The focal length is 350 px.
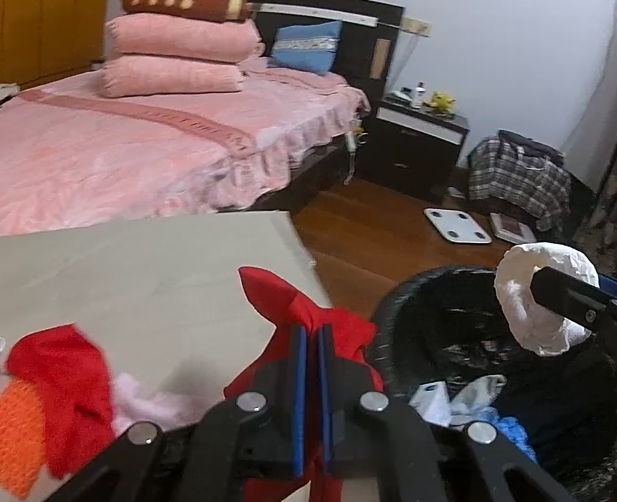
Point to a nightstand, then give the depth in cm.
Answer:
(413,145), 172.1 cm

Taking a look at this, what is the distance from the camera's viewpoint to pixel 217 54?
1208 millimetres

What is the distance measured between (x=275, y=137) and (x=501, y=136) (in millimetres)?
1354

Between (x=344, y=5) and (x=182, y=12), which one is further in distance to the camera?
(x=344, y=5)

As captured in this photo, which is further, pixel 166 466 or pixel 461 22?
pixel 461 22

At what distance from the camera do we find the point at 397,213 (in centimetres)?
167.3

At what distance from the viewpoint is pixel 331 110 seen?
149.0 centimetres

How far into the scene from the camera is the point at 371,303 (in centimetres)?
113.9

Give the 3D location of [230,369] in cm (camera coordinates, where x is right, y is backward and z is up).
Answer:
(-6.8, -28.4, -10.2)

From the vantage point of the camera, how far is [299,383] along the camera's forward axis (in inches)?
3.41

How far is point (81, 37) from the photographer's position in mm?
2347

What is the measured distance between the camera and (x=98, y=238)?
0.392 meters

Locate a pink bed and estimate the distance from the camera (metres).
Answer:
[110,151], 0.727 metres

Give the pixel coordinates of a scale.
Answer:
(458,226)

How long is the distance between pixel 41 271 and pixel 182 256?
18.4 cm

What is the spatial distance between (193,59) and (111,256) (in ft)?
3.776

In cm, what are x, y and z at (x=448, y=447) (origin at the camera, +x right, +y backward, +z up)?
(3.2, -6.6, -4.5)

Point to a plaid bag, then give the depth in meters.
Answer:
(518, 177), 1.646 meters

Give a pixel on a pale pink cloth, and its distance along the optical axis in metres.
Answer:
(150, 400), 0.243 metres

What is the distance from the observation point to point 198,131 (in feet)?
2.999

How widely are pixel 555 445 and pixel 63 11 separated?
3898mm

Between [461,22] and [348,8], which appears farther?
[348,8]

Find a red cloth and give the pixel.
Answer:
[303,321]
